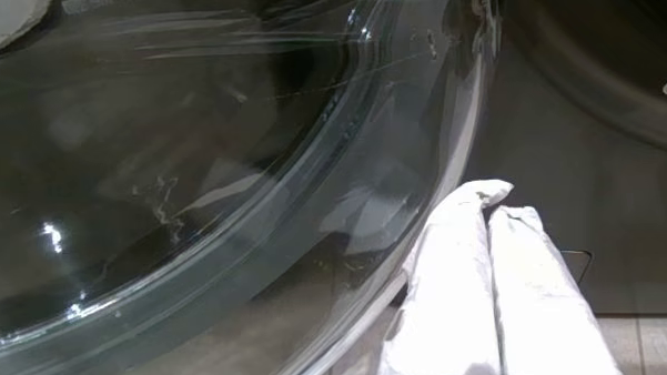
Q1. Need the farther of the spot at pixel [608, 101] and the spot at pixel [613, 203] from the camera.
[A] the spot at pixel [608, 101] [B] the spot at pixel [613, 203]
A1. B

Q2. Need the farther of the spot at pixel [566, 209] and the spot at pixel [584, 110] from the camera.
[A] the spot at pixel [584, 110] [B] the spot at pixel [566, 209]
A2. B

Q3. Need the farther of the spot at pixel [598, 231] and the spot at pixel [551, 128] from the camera.
[A] the spot at pixel [598, 231] [B] the spot at pixel [551, 128]
A3. A

Q4. What's the z-distance of the spot at pixel [499, 156] from the camera?
[A] 8 cm [B] 29 cm [C] 55 cm [D] 15 cm
A4. C

Q5. The spot at pixel [584, 110] to the spot at pixel [551, 128], how far? No need to be exact.
A5. 3 cm

Q6. Can you estimate how far the spot at pixel [566, 209] is from the spot at pixel [598, 231]?
[A] 5 cm [B] 3 cm [C] 8 cm [D] 1 cm
A6. A

